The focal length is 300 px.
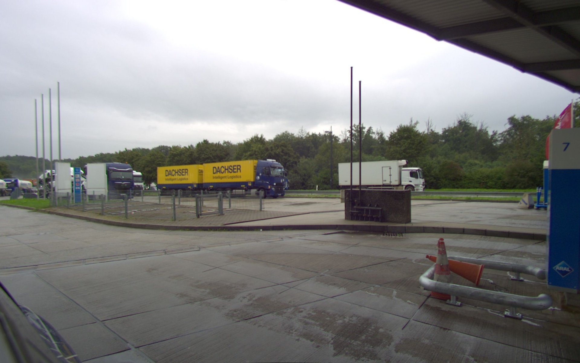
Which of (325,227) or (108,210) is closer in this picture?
(325,227)

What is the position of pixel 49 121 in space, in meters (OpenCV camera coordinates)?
(-20.83, -5.09, 26.65)

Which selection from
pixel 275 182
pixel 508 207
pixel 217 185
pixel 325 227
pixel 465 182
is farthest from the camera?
pixel 465 182

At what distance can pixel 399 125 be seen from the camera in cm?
4603

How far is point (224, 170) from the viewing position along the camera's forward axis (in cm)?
3394

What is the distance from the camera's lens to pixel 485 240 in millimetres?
7532

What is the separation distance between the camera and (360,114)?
10.3 meters

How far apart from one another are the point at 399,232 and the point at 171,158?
60.4m

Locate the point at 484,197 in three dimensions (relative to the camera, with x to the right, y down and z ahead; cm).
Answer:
(1599, 132, 2420)

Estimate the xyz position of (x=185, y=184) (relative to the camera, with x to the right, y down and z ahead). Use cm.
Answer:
(-1231, 53, 3729)

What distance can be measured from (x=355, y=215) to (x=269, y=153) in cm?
4257

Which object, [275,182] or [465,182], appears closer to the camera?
[275,182]

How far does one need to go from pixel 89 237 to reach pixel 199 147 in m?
53.6

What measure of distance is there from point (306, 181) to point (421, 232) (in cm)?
4421

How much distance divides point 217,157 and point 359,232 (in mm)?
56056

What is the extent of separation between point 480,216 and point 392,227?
6.40 metres

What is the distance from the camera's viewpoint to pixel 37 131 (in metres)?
30.0

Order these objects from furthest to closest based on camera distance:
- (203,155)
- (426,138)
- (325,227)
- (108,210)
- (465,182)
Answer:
(203,155) → (426,138) → (465,182) → (108,210) → (325,227)

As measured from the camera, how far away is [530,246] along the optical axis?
6.72m

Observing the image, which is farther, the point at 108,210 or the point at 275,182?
the point at 275,182

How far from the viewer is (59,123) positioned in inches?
993

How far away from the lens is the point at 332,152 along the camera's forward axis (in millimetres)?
48024

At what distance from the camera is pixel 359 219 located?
1043 centimetres
